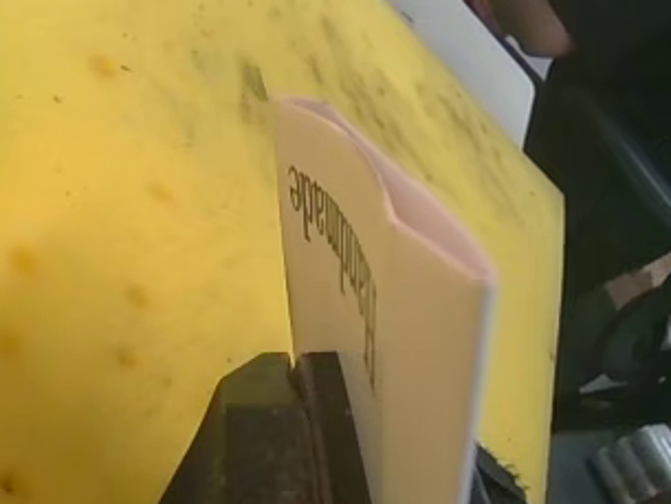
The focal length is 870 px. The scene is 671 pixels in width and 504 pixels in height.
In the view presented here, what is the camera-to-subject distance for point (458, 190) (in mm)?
325

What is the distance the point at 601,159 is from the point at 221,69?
2.968ft

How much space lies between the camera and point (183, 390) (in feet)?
0.501

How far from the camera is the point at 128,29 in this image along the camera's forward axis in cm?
21.6

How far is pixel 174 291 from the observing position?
168 mm

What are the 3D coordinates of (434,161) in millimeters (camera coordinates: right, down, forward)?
(36, -32, 326)

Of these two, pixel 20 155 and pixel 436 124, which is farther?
pixel 436 124

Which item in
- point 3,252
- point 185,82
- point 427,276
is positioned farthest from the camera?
point 185,82

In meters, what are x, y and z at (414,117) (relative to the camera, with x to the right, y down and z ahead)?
(0.029, -0.050, 0.337)

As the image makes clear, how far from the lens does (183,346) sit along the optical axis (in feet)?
0.525

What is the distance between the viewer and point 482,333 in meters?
0.054

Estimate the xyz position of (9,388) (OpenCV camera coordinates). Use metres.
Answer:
(-0.048, 0.020, 0.123)

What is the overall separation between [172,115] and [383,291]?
0.502 feet

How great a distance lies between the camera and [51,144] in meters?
0.167

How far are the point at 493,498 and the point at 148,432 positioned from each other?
82 mm

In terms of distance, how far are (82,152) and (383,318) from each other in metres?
0.123

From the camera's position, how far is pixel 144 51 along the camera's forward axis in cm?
21.5

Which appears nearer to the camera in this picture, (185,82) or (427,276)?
(427,276)

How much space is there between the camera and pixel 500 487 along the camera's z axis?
73 mm

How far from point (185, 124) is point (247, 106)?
0.109ft

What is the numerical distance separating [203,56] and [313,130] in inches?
6.21

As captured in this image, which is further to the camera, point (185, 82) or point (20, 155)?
point (185, 82)

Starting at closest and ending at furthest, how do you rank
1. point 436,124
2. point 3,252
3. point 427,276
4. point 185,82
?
point 427,276, point 3,252, point 185,82, point 436,124
